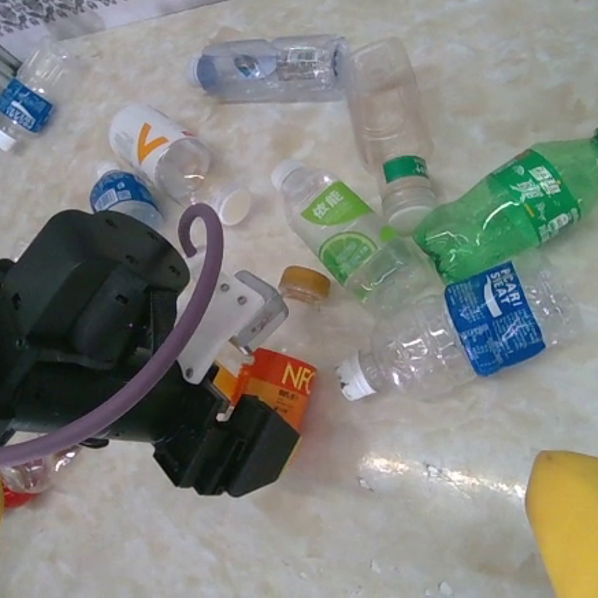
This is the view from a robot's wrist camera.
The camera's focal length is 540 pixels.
Shifting the blue-labelled bottle at (481, 325) which way, right or left in the camera view, would widen the horizontal gap between it and the orange label at (282, 386)?
right

If a hook dragged the blue-labelled bottle at (481, 325) horizontally until it lined up with the picture's centre, would it move right or left?
left

Tap the orange label at (282, 386) on its side farthest from the green bottle at (522, 195). Does it scoot right or left as the camera sees it?
right

